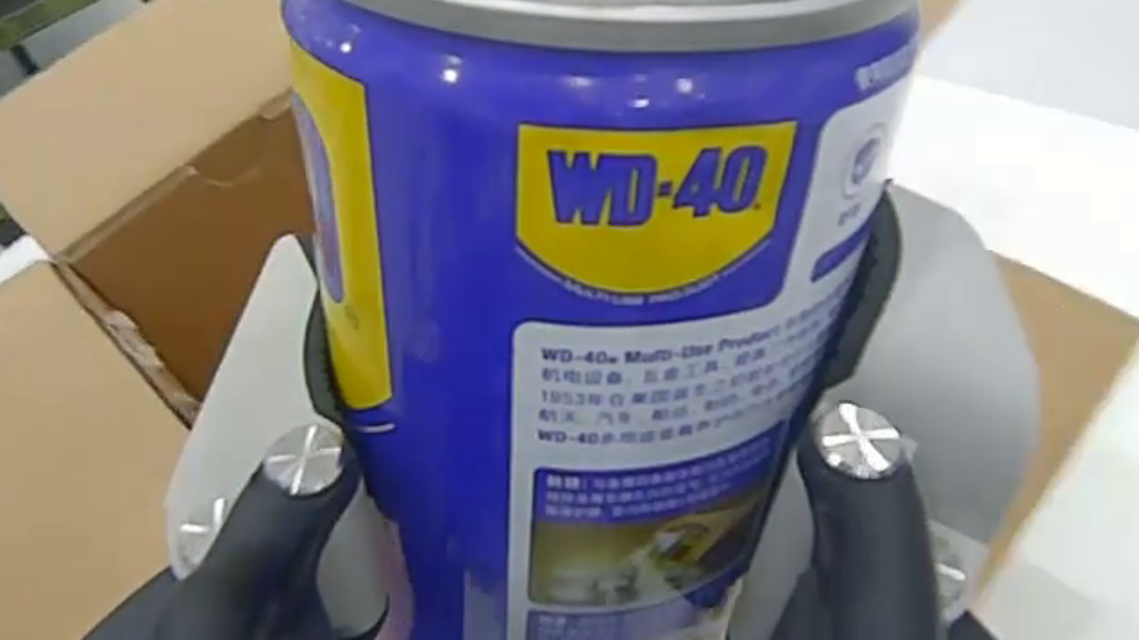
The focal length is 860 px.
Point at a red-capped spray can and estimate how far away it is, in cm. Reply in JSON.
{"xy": [610, 84], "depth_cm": 6.5}
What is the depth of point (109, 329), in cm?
38.3
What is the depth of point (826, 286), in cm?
8.4
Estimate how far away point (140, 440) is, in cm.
32.5
